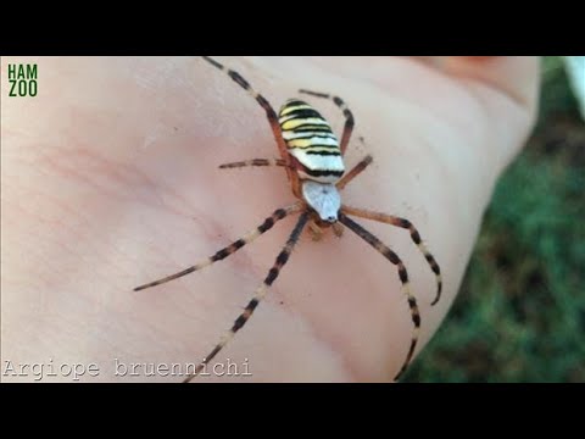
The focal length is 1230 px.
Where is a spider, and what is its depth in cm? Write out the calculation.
Location: (312, 200)
Endpoints: (288, 100), (395, 378)
Size in pixels = √((395 − 288)² + (378 − 100)²) = 298 px
True size ≈ 3.8 cm
Distance = focal length × true size / size in pixels = 1230 × 3.8 / 298 = 15.7 cm
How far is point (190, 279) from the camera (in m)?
0.14
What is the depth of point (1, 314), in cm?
13.4
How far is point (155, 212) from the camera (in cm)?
14.0
